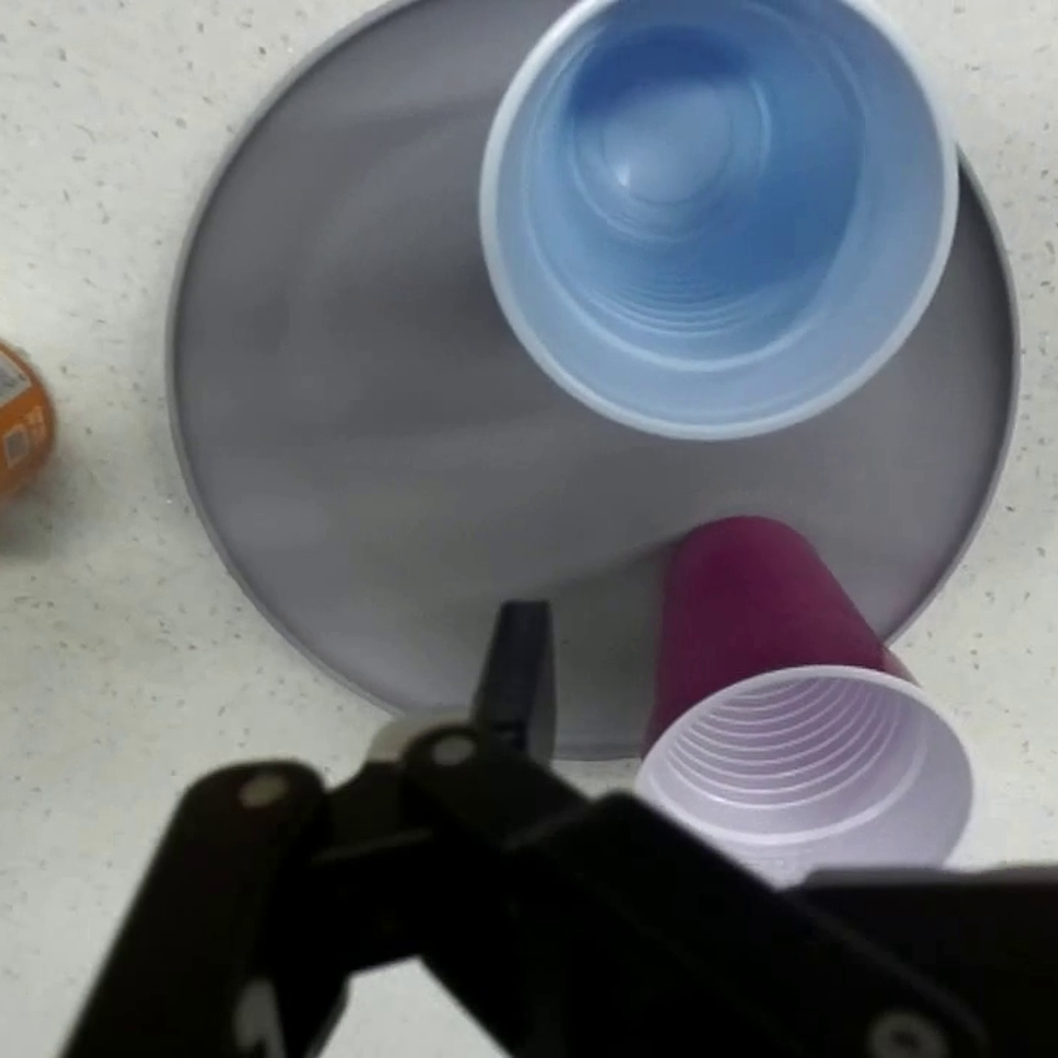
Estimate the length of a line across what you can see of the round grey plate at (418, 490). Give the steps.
Real size: about 26.5 cm
Edges: (192, 234), (956, 558)
Size in pixels = sqrt((956 - 192)^2 + (558 - 234)^2) = 830 px
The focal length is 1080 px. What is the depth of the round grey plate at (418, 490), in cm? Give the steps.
Distance from the camera = focal length * real size / size in pixels = 1080 * 26.5 / 830 = 34.5 cm
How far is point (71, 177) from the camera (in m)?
0.307
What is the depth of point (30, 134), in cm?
30.1
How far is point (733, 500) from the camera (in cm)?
36.4
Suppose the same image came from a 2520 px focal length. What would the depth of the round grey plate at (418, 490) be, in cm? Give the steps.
Distance from the camera = focal length * real size / size in pixels = 2520 * 26.5 / 830 = 80.5 cm
